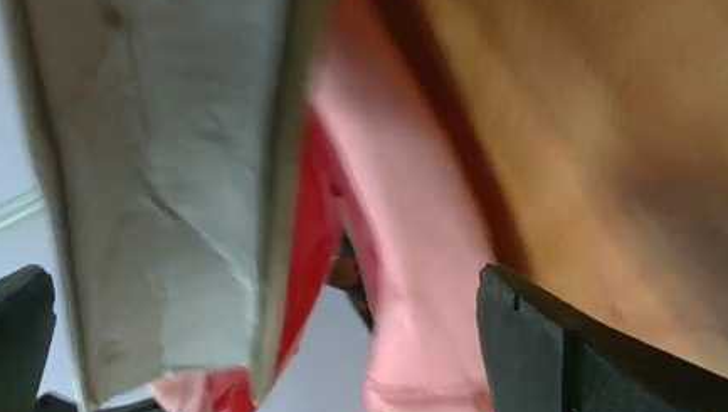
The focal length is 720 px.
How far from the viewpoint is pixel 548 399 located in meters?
0.11

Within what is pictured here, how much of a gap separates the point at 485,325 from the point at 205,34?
84 millimetres

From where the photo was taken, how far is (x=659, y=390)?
0.09 m

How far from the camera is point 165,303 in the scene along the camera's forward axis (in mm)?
139

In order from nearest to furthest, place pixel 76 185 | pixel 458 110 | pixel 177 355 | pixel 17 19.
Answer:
pixel 17 19, pixel 76 185, pixel 177 355, pixel 458 110

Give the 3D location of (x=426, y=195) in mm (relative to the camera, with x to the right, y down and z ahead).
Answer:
(20, -3, 236)

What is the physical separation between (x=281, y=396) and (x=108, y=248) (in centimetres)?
81.5

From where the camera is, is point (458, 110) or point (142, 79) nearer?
point (142, 79)

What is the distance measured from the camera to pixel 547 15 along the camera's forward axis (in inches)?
5.81

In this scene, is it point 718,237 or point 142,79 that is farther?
point 718,237

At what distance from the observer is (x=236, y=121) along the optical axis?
10.5 cm

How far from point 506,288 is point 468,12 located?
94mm

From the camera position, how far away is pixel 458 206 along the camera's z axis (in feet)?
0.77

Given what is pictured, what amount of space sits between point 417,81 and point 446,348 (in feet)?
0.29

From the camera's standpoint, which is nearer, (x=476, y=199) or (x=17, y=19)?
(x=17, y=19)

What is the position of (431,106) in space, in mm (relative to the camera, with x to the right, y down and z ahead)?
(21, -31, 231)

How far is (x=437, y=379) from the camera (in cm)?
25.5

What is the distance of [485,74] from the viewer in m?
0.21

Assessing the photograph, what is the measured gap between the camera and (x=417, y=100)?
0.752 ft

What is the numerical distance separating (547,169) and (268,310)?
90 mm

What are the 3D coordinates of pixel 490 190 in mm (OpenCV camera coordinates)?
(39, -5, 230)

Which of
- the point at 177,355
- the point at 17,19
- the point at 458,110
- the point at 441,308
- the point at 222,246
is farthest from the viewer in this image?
the point at 441,308

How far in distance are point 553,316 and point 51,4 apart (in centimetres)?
8.4
